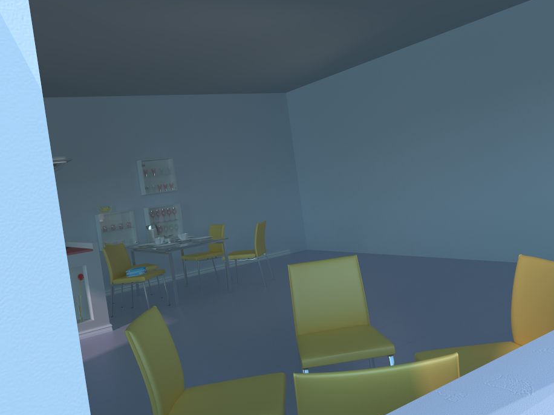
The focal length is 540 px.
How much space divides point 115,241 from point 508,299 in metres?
4.59

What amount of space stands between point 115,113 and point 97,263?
277cm

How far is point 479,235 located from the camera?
5655mm

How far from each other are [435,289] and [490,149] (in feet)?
5.51

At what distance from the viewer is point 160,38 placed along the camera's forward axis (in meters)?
4.69

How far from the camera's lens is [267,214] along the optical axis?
8.11m

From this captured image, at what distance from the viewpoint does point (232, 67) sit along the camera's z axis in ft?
20.2

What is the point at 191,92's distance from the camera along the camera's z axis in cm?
735

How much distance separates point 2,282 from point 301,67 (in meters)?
6.57

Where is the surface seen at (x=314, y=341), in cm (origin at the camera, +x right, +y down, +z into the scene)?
(17, 60, 239)

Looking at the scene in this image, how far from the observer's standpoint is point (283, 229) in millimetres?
8281

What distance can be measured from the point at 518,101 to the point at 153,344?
4.54 m

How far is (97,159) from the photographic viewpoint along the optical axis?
674cm

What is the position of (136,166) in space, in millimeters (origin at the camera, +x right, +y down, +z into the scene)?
(-1830, -538, 7018)

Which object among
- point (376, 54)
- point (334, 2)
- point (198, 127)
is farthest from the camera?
point (198, 127)

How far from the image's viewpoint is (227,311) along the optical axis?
194 inches

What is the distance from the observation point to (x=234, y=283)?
634 centimetres

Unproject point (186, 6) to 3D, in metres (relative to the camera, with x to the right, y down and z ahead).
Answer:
(-0.68, -1.50, 3.99)

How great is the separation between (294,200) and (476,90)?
357cm

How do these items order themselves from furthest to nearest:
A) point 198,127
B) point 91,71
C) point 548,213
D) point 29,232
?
point 198,127 → point 91,71 → point 548,213 → point 29,232

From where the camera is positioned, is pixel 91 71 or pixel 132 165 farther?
pixel 132 165

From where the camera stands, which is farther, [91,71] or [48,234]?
[91,71]
